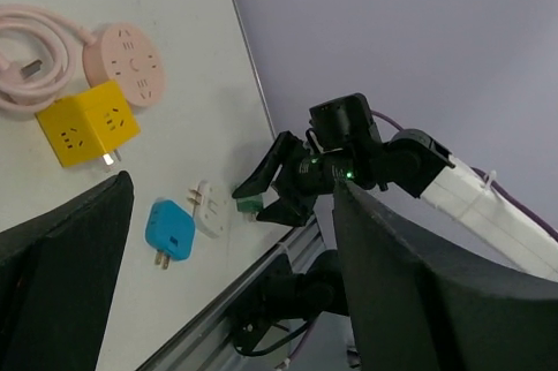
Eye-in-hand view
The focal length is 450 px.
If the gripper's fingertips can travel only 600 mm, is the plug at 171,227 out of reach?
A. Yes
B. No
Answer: B. No
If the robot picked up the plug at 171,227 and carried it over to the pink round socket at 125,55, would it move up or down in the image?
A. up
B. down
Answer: A. up
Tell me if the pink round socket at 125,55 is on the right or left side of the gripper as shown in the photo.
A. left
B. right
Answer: A. left
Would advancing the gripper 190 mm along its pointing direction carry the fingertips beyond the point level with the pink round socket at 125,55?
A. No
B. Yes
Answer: A. No
